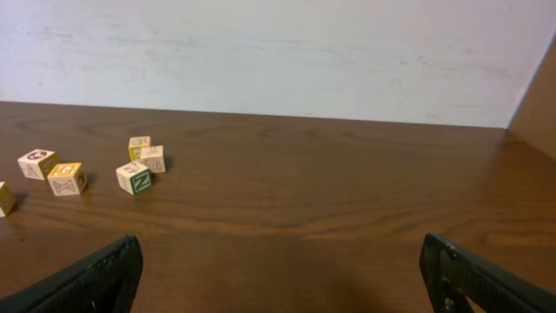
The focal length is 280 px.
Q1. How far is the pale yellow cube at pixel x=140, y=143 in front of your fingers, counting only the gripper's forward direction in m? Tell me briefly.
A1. 0.316 metres or so.

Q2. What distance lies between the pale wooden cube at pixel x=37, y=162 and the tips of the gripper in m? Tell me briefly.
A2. That's about 0.407 metres.

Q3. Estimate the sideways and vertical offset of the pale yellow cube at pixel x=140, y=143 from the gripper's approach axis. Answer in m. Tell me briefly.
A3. The gripper should go 0.204 metres left and 0.086 metres down.

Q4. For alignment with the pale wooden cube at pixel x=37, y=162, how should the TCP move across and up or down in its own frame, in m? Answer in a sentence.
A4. It's 0.309 metres left and 0.087 metres down in the gripper's frame.

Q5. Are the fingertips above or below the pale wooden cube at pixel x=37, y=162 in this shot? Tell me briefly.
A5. In the shot, the fingertips are below the pale wooden cube at pixel x=37, y=162.

